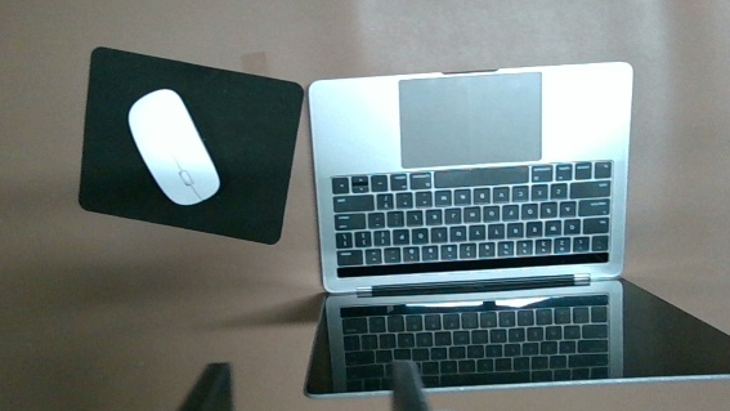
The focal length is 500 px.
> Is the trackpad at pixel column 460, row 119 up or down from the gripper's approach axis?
up
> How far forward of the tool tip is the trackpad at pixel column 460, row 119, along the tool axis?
about 12 inches
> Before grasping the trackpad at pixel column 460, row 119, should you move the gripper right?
yes
